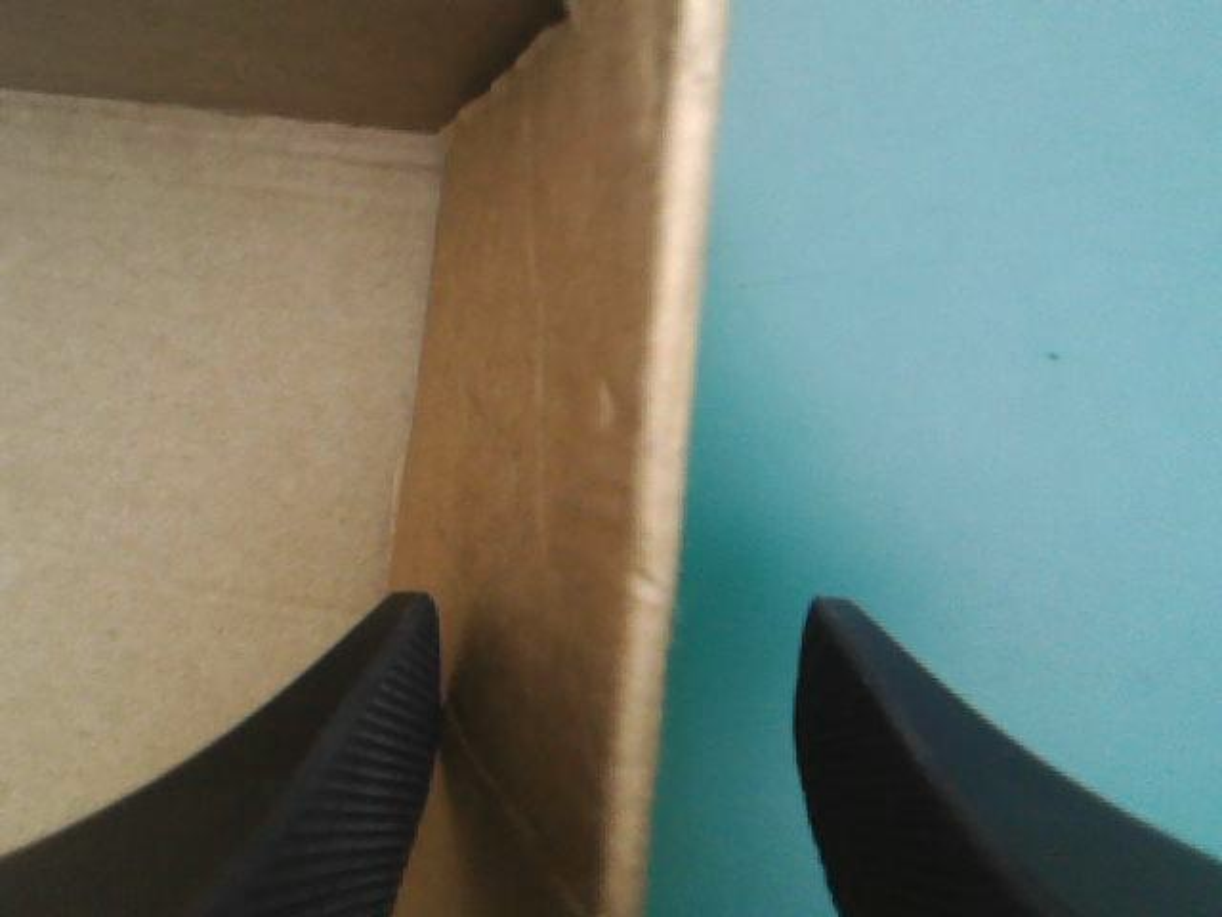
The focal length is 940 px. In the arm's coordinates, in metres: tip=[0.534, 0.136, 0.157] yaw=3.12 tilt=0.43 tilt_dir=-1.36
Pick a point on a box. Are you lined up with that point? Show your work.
Box: at (350, 266)
Going straight down, the gripper lands at: (644, 600)
Error right in the picture ≈ -0.056 m
Error up in the picture ≈ 0.062 m
Picture right, in the arm's axes = (cos(yaw), sin(yaw)) = (cos(3.12), sin(3.12)) = (-1.000, 0.022)
Picture up, in the arm's axes = (-sin(yaw), cos(yaw)) = (-0.022, -1.000)
Move = error right * picture right + error up * picture up = -0.056 * (-1.000, 0.022) + 0.062 * (-0.022, -1.000) = (0.055, -0.063) m
Target = tip + move = (0.534, 0.136) + (0.055, -0.063) = (0.589, 0.073) m
Distance to move = sqrt(0.055^2 + (-0.063)^2) = 0.084 m
Lined up (within 0.02 m)? 0.084 >= 0.02, so no
